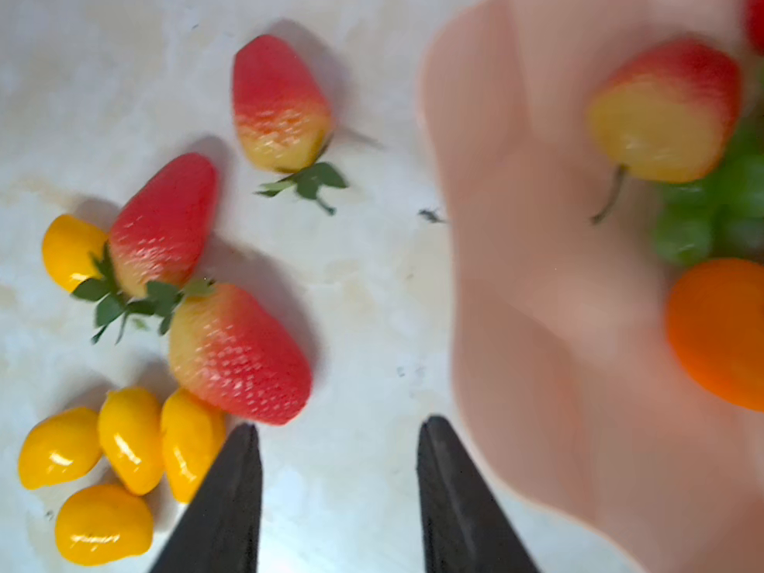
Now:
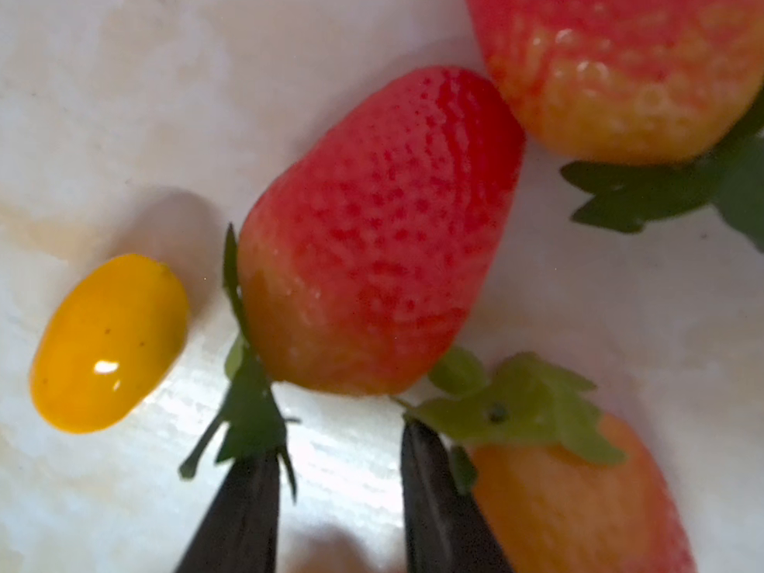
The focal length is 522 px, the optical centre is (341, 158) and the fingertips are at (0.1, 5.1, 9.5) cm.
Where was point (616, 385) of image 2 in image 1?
[295, 290]
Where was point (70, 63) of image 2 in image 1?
[86, 121]
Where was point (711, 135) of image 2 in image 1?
[298, 160]
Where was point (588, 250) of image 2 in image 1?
[287, 223]
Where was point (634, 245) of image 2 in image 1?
[306, 221]
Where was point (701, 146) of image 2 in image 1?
[294, 164]
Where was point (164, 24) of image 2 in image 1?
[127, 108]
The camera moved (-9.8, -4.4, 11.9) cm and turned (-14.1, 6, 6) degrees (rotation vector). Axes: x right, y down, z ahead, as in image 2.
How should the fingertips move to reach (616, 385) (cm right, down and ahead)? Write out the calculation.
In image 1: (295, 290)
Lens distortion: small
With the camera's turn undone = (295, 290) rotated by (14.1, -6, -6) degrees = (249, 167)
Shift in x = 249 - 616 = -367 px
Pixels from centre = 249 - 341 = -92 px
Depth = (focal length * move right - pixels from centre * move ahead) / shift = (522 * (-9.8) - (-92) * 11.9) / (-367) = (-5115.6 - (-1094.8)) / (-367) = -4020.8 / (-367) = 11.0 cm
Right of the camera: about 5.8 cm
Down from the camera: about 4.5 cm
From the fingertips = (right, down, depth) - fingertips = (5.8, 4.5, 11.0) - (0.1, 5.1, 9.5) = (5.7, -0.6, 1.5) cm
Between the fingers? no
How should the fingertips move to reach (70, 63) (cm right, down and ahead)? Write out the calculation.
In image 1: (86, 121)
Lens distortion: small
With the camera's turn undone = (86, 121) rotated by (14.1, -6, -6) degrees = (-9, 14)
Shift in x = -9 - 70 = -79 px
Pixels from centre = -9 - 341 = -350 px
Depth = (focal length * move right - pixels from centre * move ahead) / shift = (522 * (-9.8) - (-350) * 11.9) / (-79) = (-5115.6 - (-4165)) / (-79) = -950.6 / (-79) = 12.0 cm
Right of the camera = (x - centre x) * depth / focal length = (70 - 341) * 12.0 / 522 = -6.2 cm
Down from the camera = (y - centre y) * depth / focal length = (63 - 158) * 12.0 / 522 = -2.2 cm
From the fingertips = (right, down, depth) - fingertips = (-6.2, -2.2, 12.0) - (0.1, 5.1, 9.5) = (-6.3, -7.3, 2.5) cm
Between the fingers? no
